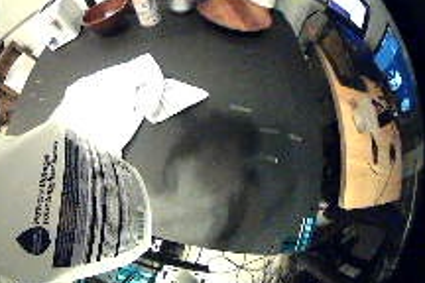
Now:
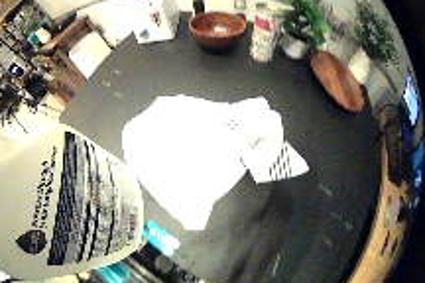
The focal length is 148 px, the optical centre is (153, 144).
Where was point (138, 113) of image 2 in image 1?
[56, 107]
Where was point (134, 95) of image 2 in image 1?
[54, 94]
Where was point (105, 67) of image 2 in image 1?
[31, 80]
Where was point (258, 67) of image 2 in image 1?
[150, 32]
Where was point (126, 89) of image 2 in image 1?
[48, 92]
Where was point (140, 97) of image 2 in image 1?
[57, 93]
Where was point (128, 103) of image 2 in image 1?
[51, 103]
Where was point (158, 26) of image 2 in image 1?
[61, 31]
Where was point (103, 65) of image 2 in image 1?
[29, 79]
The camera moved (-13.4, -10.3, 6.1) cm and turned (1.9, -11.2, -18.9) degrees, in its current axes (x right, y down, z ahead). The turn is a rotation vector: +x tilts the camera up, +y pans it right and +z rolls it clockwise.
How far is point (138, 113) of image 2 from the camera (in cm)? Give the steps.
Match in image 1: (56, 107)
Lens distortion: too large to triangulate
Depth by eye ≈ 43.3 cm
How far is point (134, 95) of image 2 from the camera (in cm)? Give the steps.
Match in image 1: (54, 94)
Lens distortion: too large to triangulate
Depth by eye ≈ 46.3 cm
